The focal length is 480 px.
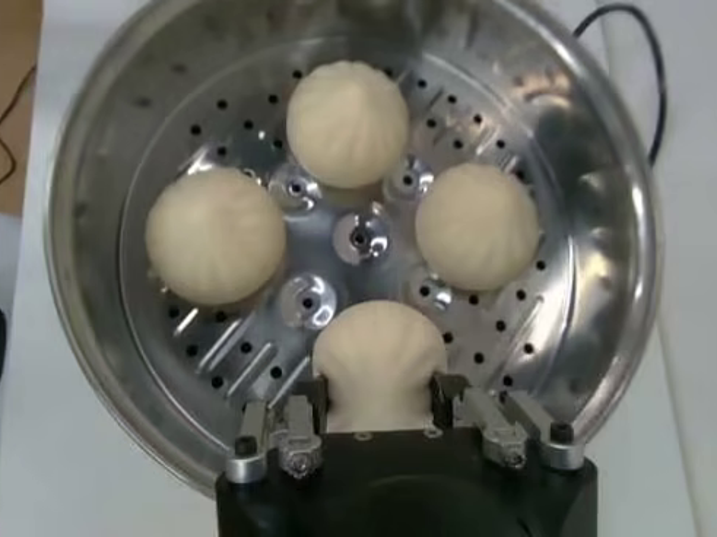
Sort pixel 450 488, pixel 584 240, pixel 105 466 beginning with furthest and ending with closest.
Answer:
pixel 105 466 → pixel 584 240 → pixel 450 488

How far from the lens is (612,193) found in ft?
0.883

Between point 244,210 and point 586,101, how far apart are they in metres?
0.203

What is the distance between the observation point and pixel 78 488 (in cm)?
37.8

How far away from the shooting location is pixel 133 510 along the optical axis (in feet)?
1.247

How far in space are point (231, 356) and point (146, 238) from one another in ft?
0.265

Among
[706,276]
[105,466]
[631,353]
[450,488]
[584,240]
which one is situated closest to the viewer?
[450,488]

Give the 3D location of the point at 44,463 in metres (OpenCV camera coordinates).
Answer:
(-0.253, 0.157, 0.379)

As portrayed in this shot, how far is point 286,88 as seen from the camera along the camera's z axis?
319 millimetres

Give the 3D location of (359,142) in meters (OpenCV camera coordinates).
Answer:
(0.001, -0.071, 0.272)

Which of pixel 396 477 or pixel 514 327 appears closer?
pixel 396 477

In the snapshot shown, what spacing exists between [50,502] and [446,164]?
39.8cm

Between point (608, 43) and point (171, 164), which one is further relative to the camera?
point (608, 43)

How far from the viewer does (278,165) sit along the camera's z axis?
1.006 ft

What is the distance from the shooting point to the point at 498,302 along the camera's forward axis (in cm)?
30.0

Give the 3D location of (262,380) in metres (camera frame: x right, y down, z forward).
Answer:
(-0.056, 0.064, 0.275)

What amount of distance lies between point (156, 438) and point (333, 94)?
0.193m

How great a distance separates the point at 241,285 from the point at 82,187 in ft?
0.298

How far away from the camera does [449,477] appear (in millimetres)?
142

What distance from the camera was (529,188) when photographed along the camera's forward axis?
0.308 meters

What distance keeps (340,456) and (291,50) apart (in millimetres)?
265

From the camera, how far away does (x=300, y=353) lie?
281 mm

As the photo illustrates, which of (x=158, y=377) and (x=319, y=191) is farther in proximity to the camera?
(x=319, y=191)
